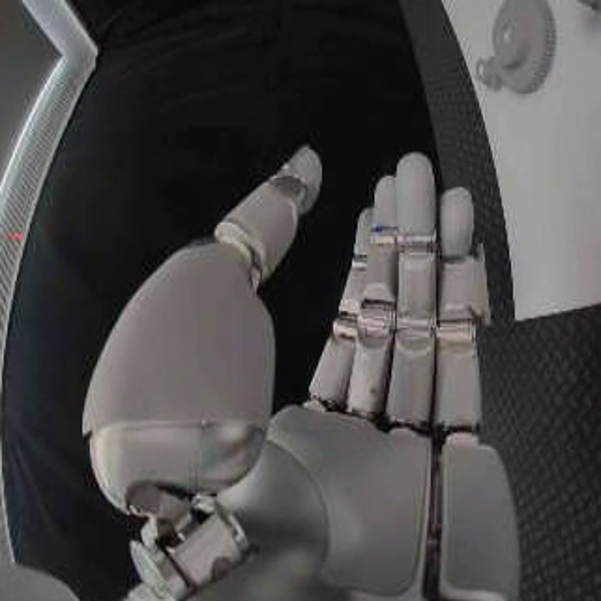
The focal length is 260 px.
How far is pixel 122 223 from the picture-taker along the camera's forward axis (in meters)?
0.79

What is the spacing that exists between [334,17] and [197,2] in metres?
0.76

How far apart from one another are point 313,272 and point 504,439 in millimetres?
556

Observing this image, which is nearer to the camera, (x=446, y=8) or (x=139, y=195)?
(x=446, y=8)

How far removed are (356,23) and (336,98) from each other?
354 millimetres

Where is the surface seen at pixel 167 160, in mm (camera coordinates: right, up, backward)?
(-488, 400, -794)

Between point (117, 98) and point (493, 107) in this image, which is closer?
point (493, 107)

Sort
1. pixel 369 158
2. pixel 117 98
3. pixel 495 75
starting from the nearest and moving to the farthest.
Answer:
pixel 495 75, pixel 369 158, pixel 117 98

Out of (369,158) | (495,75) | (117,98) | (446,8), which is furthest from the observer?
(117,98)

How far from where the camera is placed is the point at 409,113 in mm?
683

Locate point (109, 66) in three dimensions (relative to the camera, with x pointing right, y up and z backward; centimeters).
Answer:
(-111.6, 104.8, -95.9)

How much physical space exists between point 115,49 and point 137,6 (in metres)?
0.27

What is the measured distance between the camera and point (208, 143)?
77.4 centimetres

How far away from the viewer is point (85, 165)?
0.88 meters

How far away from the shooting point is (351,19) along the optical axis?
75.1 cm

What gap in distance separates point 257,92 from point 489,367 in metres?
0.92

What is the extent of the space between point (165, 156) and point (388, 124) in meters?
0.79

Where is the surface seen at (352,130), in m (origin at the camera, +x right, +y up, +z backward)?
(0.165, 0.418, -0.704)

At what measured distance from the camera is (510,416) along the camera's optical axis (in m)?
0.17

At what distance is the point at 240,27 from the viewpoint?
0.82 meters

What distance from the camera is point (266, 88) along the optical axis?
766mm

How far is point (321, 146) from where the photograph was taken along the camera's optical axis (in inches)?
27.90

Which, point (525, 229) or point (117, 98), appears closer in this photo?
point (525, 229)
